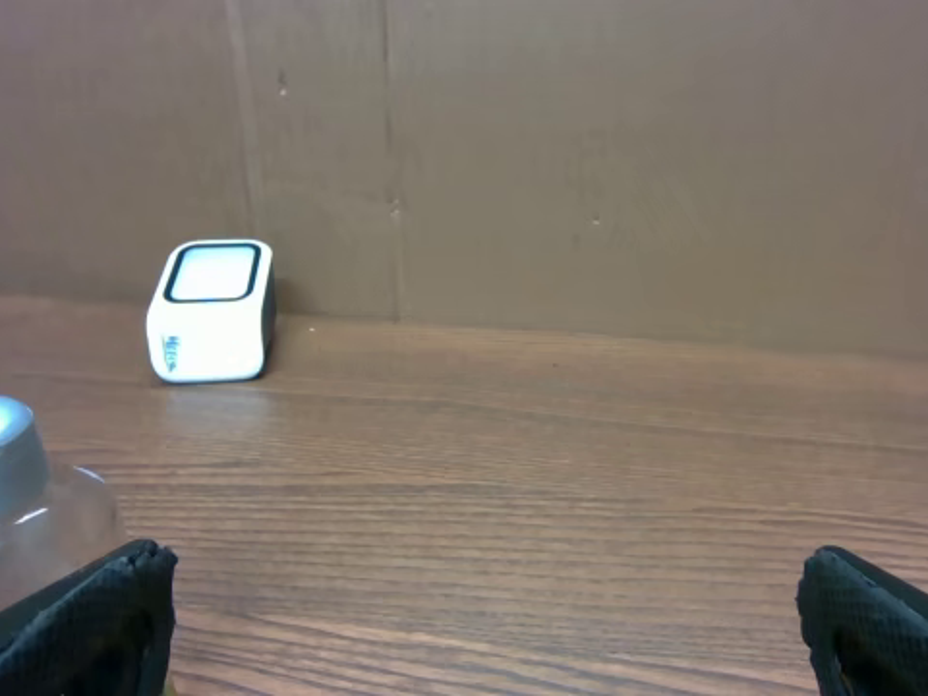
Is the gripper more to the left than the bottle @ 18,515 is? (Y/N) N
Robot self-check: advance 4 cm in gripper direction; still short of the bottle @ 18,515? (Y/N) Y
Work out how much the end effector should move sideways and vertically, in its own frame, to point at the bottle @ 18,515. left 13.9 cm, then down 4.7 cm
